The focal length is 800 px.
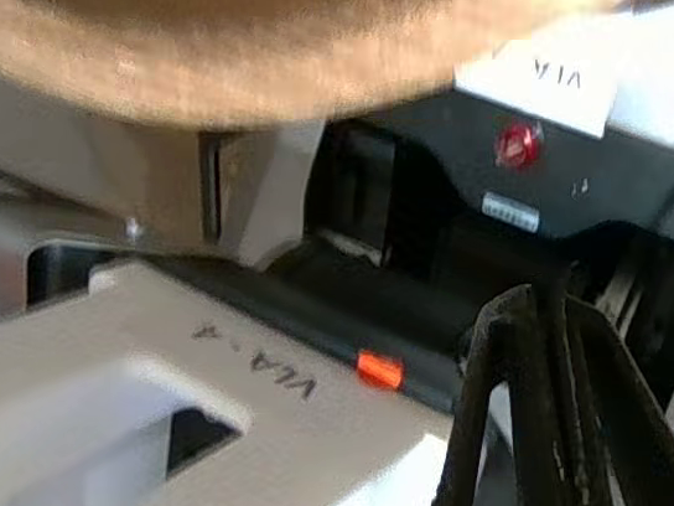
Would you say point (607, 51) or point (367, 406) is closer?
point (367, 406)

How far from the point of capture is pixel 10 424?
0.951 ft

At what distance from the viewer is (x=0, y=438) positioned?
28.8cm

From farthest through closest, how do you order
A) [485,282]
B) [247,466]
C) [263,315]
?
[485,282]
[263,315]
[247,466]

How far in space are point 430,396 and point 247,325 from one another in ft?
0.294

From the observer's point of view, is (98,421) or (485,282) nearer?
(98,421)

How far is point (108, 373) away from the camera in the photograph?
32.1 cm

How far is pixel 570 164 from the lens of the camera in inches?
20.69

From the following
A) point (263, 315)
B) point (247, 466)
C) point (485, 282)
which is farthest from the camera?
point (485, 282)

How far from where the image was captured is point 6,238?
16.37 inches

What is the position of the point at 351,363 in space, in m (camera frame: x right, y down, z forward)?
(0.007, 0.048, 0.348)

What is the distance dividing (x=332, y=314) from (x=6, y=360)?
5.44 inches

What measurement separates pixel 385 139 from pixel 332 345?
0.352 metres

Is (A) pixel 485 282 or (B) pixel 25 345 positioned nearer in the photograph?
(B) pixel 25 345

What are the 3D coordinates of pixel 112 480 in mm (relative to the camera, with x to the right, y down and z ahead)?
(-101, 104, 375)

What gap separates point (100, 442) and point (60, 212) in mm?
150

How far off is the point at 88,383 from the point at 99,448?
34 millimetres

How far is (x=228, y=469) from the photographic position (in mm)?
271

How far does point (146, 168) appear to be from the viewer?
4.127ft

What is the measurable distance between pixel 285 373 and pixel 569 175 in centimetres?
28.2

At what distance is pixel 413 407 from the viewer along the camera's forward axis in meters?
0.321

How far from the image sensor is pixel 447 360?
0.351m

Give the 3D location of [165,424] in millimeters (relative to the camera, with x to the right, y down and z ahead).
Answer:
(-81, 83, 394)
